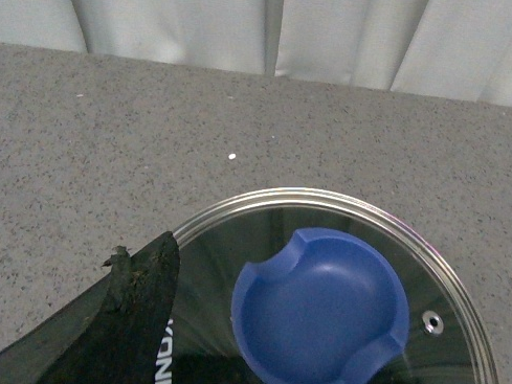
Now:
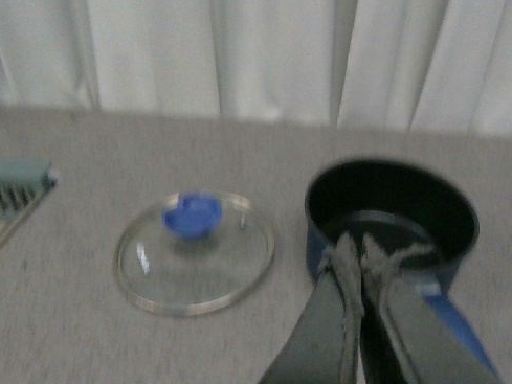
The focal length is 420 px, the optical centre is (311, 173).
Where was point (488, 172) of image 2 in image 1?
[506, 178]
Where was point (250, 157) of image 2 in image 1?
[114, 137]
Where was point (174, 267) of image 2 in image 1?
out of view
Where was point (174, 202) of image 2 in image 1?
out of view
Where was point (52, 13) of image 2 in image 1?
out of view
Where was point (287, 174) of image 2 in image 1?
[169, 174]
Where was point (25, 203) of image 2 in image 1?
out of view
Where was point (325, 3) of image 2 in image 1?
out of view
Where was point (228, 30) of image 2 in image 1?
out of view
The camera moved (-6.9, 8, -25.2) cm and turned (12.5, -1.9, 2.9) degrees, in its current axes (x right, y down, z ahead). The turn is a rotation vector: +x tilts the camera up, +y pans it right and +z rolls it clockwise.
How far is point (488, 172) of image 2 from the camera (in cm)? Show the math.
Same point in image 1: (506, 178)
Lens distortion: small
Corrected for the turn = (506, 178) rotated by (-12.5, 1.9, -2.9) degrees = (531, 261)
Disparity in y = 261 - 172 = 89 px
Pixels from centre = 261 - 173 = 88 px
Depth = (focal length * move down - pixels from centre * move ahead) / disparity = (420 * 8 - 88 * (-25.2)) / 89 = (3360 - (-2217.6)) / 89 = 5577.6 / 89 = 62.7 cm
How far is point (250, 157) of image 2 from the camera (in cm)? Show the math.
Same point in image 1: (114, 137)
Lens distortion: small
Corrected for the turn = (114, 137) rotated by (-12.5, 1.9, -2.9) degrees = (130, 239)
Disparity in x = 130 - 250 = -120 px
Pixels from centre = 130 - 311 = -181 px
Depth = (focal length * move right - pixels from centre * move ahead) / disparity = (420 * (-6.9) - (-181) * (-25.2)) / (-120) = (-2898 - 4561.2) / (-120) = -7459.2 / (-120) = 62.2 cm
